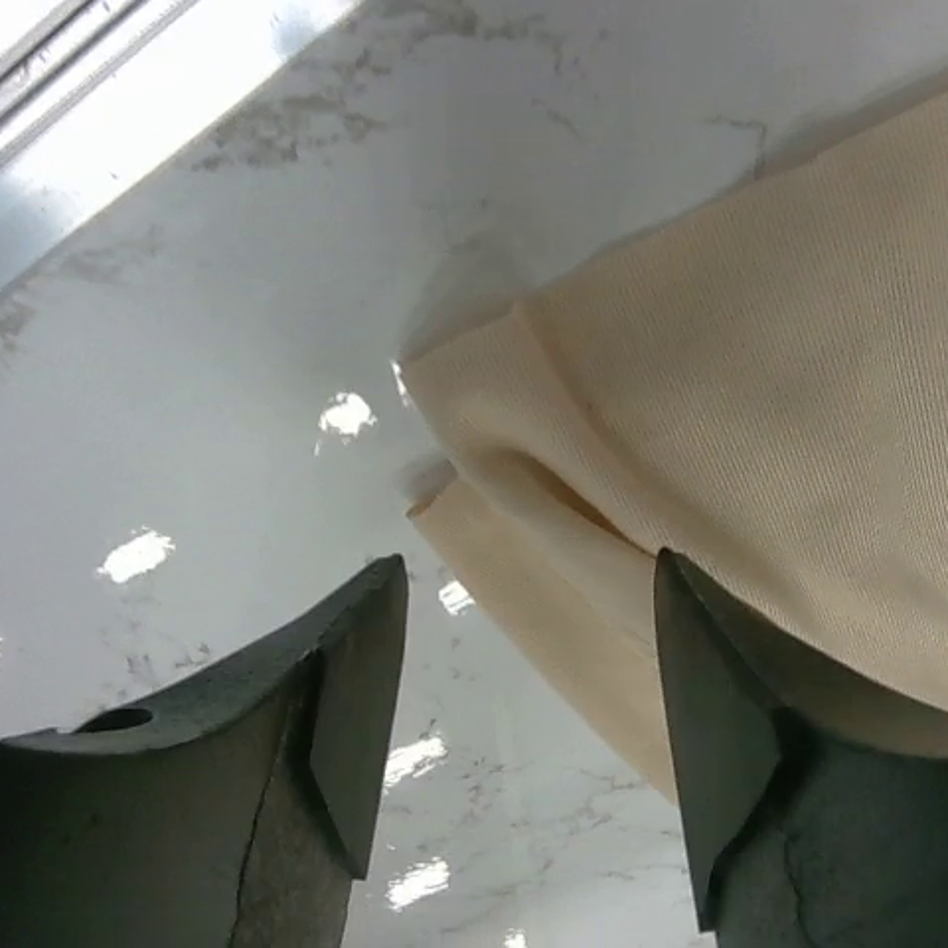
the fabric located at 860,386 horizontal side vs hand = right
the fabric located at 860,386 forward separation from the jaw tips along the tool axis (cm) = 4.3
